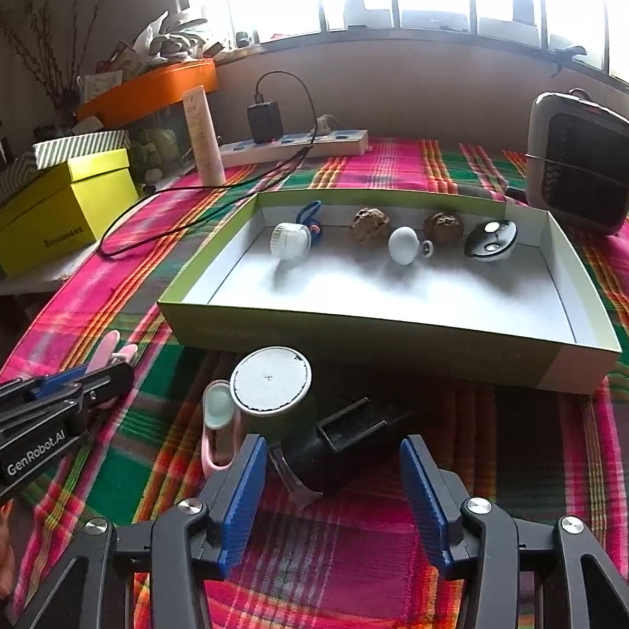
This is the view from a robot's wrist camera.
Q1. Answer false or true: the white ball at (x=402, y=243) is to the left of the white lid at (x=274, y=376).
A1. false

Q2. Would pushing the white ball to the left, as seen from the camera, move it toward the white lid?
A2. yes

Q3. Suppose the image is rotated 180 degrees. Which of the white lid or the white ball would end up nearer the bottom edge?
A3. the white ball

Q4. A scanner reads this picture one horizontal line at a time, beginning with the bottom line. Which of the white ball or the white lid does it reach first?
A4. the white lid

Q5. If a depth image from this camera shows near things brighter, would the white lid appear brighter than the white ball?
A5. yes

